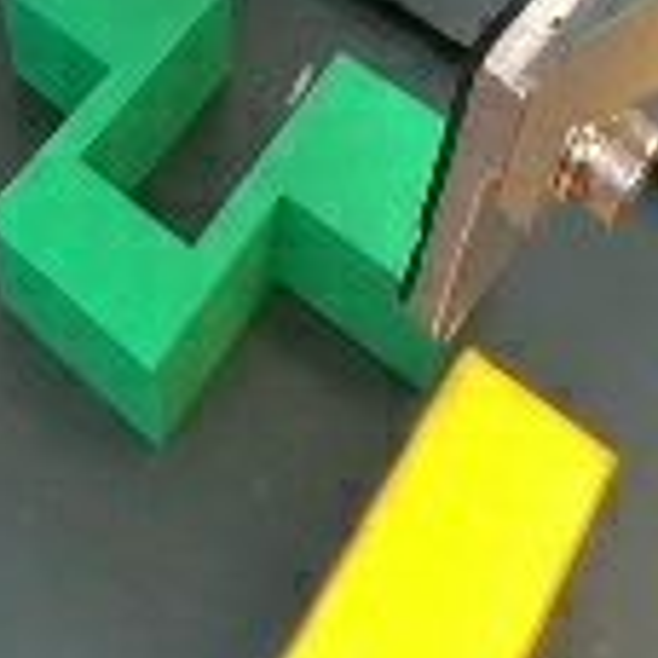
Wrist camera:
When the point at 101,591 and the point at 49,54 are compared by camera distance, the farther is the point at 49,54.
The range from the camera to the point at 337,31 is 0.317 m.
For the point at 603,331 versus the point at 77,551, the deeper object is the point at 603,331.
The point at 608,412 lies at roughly 0.262 m from the camera.
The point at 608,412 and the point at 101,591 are 0.141 m apart.
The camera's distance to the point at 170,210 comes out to 0.277 m.
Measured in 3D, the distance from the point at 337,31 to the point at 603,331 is 0.116 m.
